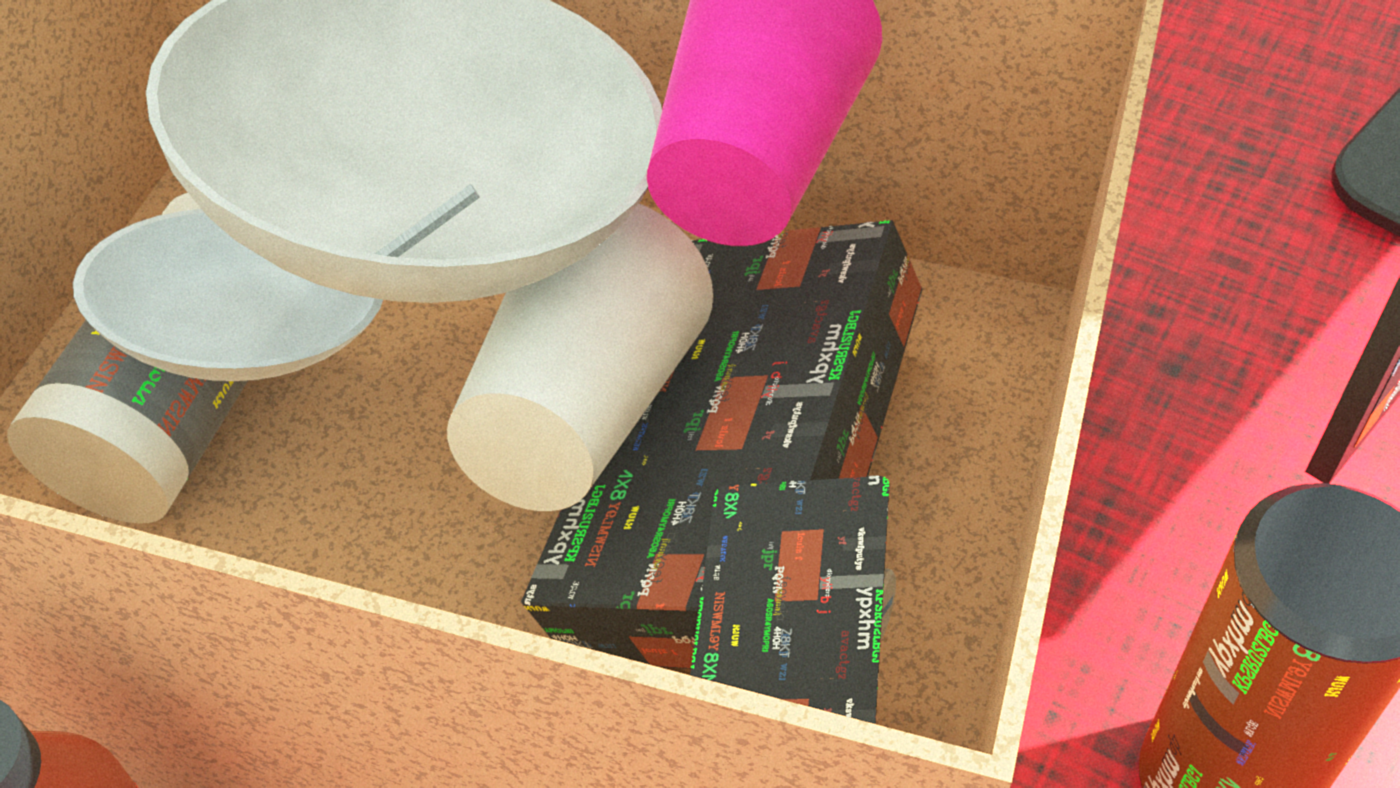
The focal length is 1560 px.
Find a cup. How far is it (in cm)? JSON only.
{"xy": [756, 110], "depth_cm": 45.7}
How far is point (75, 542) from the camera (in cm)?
36.8
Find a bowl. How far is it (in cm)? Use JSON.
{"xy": [210, 303], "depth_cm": 55.1}
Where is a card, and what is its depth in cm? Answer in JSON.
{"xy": [796, 592], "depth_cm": 44.5}
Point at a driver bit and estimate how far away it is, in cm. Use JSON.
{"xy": [430, 222], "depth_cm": 47.8}
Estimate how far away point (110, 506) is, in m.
0.56
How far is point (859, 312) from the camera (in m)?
0.53
